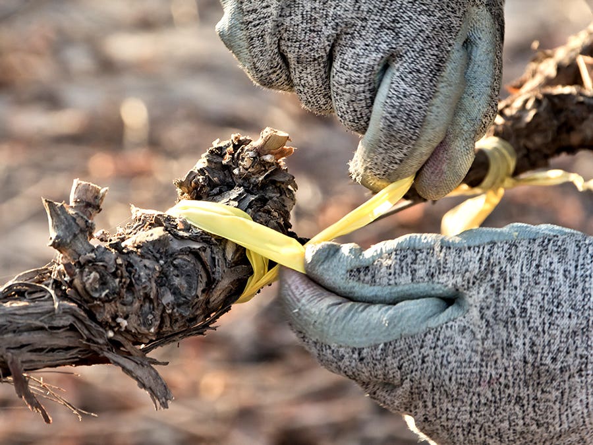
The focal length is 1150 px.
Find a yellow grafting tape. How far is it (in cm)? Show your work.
Position in the image: (275, 240)
Edges: (167, 212), (410, 186)
Size in the image = √((410 - 167)² + (212 - 186)²) = 244 px
True size ≈ 10.5 cm
Distance from the camera = focal length · true size / size in the image = 1150 · 10.5 / 244 = 49.5 cm
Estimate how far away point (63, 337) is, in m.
0.461
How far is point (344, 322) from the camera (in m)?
0.468
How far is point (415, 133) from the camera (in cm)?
47.7
